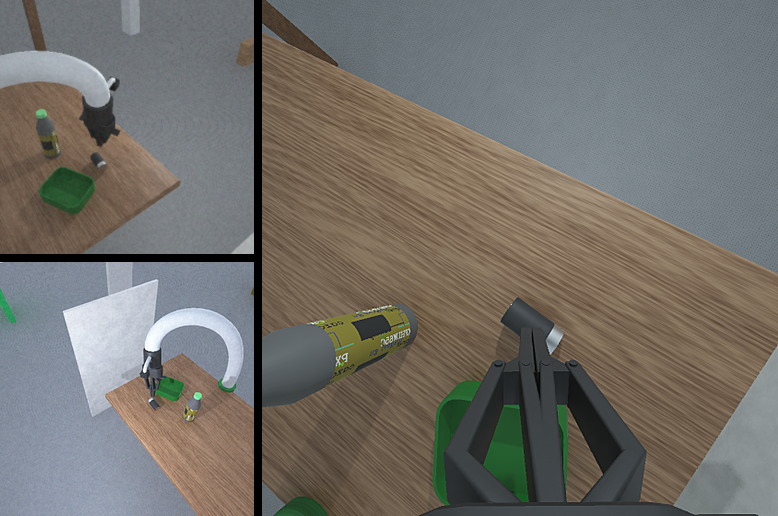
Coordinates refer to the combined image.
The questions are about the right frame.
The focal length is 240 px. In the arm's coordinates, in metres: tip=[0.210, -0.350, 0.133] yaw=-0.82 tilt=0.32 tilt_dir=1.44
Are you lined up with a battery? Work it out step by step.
Battery: at (531, 319)
Going straight down, the gripper lands at: (541, 319)
Gap right in the picture ≈ -0.010 m
Gap up in the picture ≈ 0.001 m
Picture right, in the arm's axes = (cos(yaw), sin(yaw)) = (cos(-0.82), sin(-0.82)) = (0.682, -0.731)
Picture up, in the arm's axes = (-sin(yaw), cos(yaw)) = (0.731, 0.682)
Move = gap right × picture right + gap up × picture up = -0.010 × (0.682, -0.731) + 0.001 × (0.731, 0.682) = (-0.006, 0.008) m
New position = tip + move = (0.210, -0.350) + (-0.006, 0.008) = (0.204, -0.342) m
Length of the move = √((-0.006)² + 0.008²) = 0.010 m
Lined up (within 0.02 m)? 0.010 < 0.02, so yes
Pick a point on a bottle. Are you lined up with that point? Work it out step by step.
Bottle: at (330, 350)
Going straight down, the gripper lands at: (541, 319)
Gap right in the picture ≈ -0.161 m
Gap up in the picture ≈ -0.013 m
Picture right, in the arm's axes = (cos(yaw), sin(yaw)) = (cos(-0.82), sin(-0.82)) = (0.682, -0.731)
Picture up, in the arm's axes = (-sin(yaw), cos(yaw)) = (0.731, 0.682)
Move = gap right × picture right + gap up × picture up = -0.161 × (0.682, -0.731) + (-0.013) × (0.731, 0.682) = (-0.119, 0.109) m
New position = tip + move = (0.210, -0.350) + (-0.119, 0.109) = (0.091, -0.241) m
Length of the move = √((-0.119)² + 0.109²) = 0.161 m
Lined up (within 0.02 m)? 0.161 ≥ 0.02, so no
